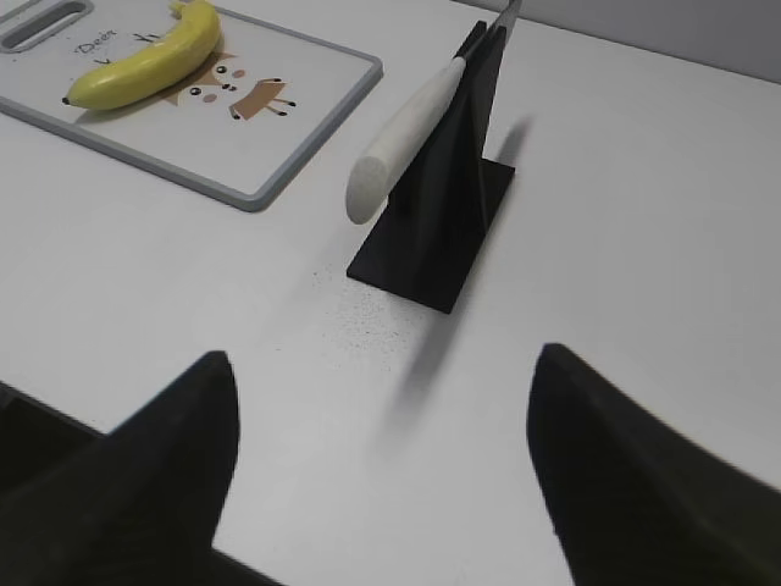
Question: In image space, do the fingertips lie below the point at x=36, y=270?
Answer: yes

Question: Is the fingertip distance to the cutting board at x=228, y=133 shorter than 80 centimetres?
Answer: yes

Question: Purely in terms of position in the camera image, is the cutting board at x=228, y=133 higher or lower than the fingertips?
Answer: higher

